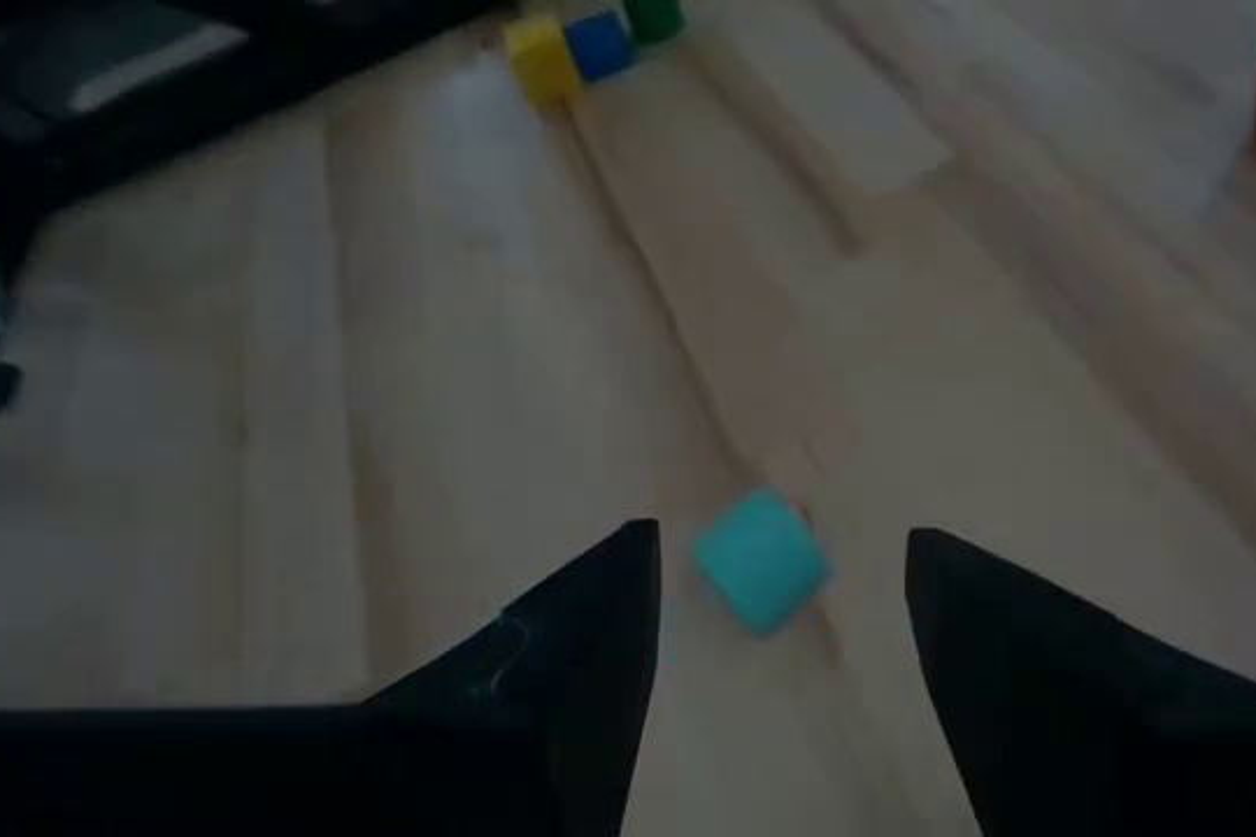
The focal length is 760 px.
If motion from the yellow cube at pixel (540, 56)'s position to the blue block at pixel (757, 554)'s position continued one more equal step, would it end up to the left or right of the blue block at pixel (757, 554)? Right
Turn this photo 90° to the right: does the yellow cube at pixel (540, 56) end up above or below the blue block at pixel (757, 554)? Above
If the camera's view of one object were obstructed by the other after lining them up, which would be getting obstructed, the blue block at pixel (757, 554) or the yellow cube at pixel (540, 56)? The yellow cube
